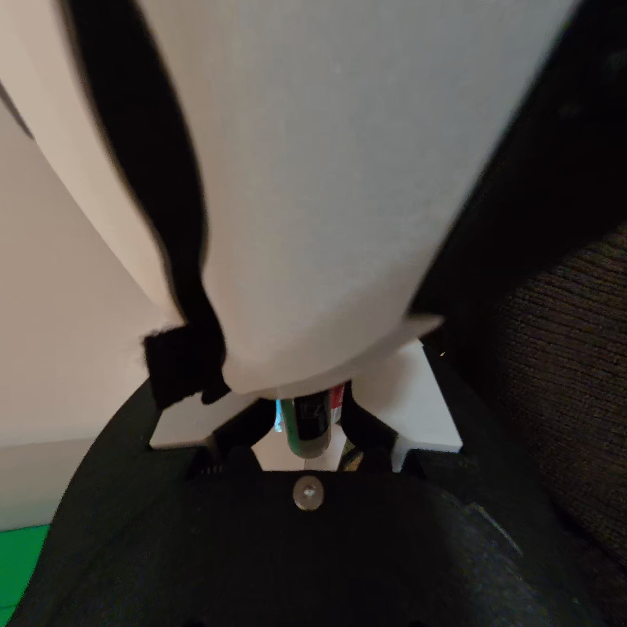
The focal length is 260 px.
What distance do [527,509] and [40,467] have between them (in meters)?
0.281

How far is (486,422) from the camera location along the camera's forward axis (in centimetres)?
6.7

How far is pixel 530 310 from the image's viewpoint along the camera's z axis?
0.541 feet

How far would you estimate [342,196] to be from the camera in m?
0.019

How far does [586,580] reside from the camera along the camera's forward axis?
163 millimetres

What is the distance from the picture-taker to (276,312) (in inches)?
1.28

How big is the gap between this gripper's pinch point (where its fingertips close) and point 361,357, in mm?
111

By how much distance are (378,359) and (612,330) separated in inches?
7.42

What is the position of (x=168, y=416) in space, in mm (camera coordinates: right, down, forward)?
(-38, 27, 68)

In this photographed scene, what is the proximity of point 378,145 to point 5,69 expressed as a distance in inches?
1.93

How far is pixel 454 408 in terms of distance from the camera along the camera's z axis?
71 millimetres

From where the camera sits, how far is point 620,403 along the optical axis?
0.493 feet

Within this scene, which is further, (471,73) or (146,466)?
(146,466)

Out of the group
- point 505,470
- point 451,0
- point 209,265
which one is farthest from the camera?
point 505,470

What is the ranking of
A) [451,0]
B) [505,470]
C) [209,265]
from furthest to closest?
[505,470], [209,265], [451,0]

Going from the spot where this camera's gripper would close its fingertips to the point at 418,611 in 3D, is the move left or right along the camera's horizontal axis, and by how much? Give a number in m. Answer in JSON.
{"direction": "right", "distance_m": 0.017}

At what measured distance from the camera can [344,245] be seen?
21 mm

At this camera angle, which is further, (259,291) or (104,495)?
(104,495)

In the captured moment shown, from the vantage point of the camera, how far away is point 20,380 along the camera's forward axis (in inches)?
6.20

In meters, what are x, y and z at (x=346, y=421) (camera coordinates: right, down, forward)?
(0.009, 0.031, 0.075)

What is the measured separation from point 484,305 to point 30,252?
26.9cm

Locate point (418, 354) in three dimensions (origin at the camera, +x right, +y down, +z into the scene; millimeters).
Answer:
(35, 14, 88)

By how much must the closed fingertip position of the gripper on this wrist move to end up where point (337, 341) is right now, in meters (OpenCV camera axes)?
(0.004, 0.012, -0.113)

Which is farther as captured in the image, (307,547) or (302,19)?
(307,547)

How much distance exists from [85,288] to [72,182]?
13.5 cm
